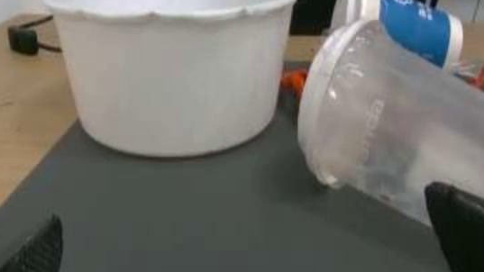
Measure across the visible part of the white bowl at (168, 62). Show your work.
True size ≈ 17.5 cm
Opposite edges: (66, 62), (282, 62)
Size in pixels = 282 - 66 = 216 px
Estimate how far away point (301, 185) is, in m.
0.32
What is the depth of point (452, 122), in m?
0.23
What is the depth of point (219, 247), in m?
0.26
